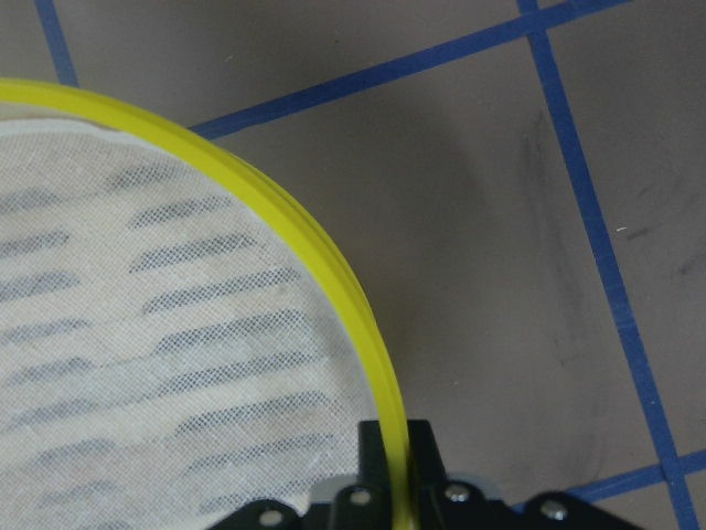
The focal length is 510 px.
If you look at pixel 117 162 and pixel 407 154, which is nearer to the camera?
pixel 117 162

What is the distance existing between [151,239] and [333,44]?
0.15 meters

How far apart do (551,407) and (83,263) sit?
0.22 metres

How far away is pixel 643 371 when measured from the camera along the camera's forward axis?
259 mm

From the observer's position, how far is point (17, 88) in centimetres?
12.9

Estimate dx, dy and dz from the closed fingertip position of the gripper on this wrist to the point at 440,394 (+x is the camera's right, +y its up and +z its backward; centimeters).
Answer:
(3.1, -0.9, -10.4)

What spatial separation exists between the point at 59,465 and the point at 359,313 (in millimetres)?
123

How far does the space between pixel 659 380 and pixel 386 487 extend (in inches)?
7.89

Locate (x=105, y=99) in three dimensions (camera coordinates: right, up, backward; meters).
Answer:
(-0.066, 0.042, -0.131)

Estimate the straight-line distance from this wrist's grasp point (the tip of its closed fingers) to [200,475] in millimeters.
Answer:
68

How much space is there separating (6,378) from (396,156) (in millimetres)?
191

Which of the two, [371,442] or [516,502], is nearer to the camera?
[371,442]

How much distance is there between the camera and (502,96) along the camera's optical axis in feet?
0.85

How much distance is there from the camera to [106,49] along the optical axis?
10.56 inches

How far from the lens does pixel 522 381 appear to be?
10.30 inches

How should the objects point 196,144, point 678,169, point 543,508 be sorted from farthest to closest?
1. point 678,169
2. point 196,144
3. point 543,508

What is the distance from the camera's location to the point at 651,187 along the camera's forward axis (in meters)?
0.26

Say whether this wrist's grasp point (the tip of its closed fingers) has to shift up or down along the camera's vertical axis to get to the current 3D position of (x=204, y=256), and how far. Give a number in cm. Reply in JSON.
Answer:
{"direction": "up", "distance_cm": 6.2}

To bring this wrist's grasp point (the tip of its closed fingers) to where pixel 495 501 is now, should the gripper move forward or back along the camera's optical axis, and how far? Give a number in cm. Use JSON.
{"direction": "back", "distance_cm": 4.6}

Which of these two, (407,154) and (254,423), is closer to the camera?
(254,423)

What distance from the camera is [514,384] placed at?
262 mm

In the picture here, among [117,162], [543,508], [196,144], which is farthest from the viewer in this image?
[117,162]

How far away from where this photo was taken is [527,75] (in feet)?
0.85

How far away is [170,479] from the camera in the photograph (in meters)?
0.17

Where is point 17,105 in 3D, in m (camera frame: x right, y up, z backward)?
(-0.100, 0.046, -0.148)

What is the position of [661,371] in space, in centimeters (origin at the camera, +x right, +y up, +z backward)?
(15.3, -5.6, -25.8)
